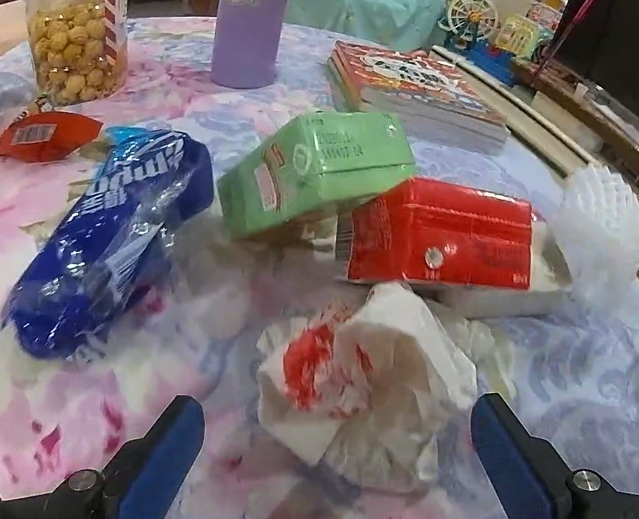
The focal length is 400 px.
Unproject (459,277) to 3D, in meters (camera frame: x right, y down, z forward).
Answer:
(0.042, 0.005, 0.116)

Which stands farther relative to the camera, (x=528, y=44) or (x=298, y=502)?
(x=528, y=44)

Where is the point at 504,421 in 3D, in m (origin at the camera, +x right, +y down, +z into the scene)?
(0.046, 0.040, 0.088)

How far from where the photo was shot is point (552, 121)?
1.224 m

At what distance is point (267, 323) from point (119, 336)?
0.206 ft

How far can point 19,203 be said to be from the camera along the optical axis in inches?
7.33

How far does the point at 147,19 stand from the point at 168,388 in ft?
1.945

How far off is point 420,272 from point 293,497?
8.6cm

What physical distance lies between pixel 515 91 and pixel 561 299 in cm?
150.5

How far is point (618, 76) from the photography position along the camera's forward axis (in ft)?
3.433

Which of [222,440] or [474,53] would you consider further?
[474,53]

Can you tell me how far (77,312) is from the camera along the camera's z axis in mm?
116

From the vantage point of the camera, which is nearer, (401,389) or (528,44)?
(401,389)

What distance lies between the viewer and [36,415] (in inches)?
4.56

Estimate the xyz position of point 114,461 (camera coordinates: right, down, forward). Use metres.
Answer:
(-0.047, 0.044, 0.074)

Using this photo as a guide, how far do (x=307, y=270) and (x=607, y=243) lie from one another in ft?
0.533

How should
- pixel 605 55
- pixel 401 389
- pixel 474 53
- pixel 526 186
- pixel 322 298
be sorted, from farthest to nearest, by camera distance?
1. pixel 474 53
2. pixel 605 55
3. pixel 526 186
4. pixel 322 298
5. pixel 401 389

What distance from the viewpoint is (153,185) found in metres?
0.140

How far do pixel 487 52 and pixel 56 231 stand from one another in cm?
182.8

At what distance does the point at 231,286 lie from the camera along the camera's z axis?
0.174 meters

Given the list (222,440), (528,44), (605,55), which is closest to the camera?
(222,440)

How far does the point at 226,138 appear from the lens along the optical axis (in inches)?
10.78

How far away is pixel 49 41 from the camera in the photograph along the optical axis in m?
0.243
